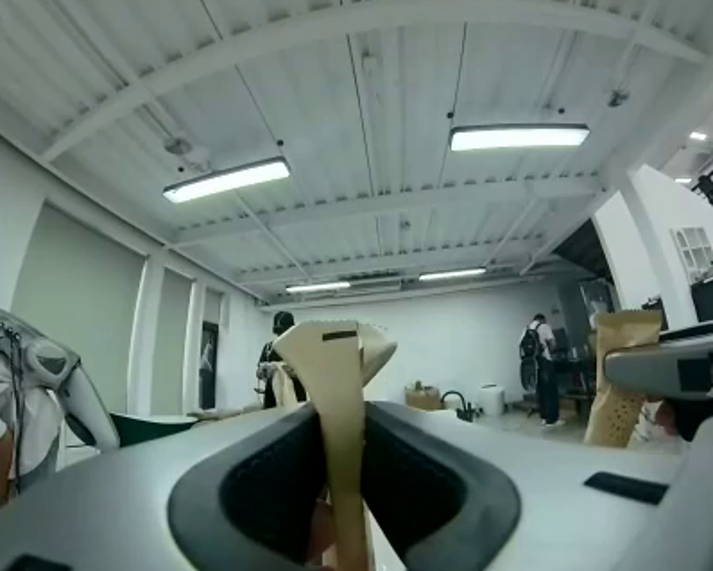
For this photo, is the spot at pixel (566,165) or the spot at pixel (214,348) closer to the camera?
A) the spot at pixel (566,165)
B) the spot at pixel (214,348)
A

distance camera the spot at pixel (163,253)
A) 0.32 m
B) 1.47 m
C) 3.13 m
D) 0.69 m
C

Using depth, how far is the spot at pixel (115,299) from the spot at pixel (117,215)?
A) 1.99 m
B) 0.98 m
B

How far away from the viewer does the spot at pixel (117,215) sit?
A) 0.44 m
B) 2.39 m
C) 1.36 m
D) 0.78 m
B

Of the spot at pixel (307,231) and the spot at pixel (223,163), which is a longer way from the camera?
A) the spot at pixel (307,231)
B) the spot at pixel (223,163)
A

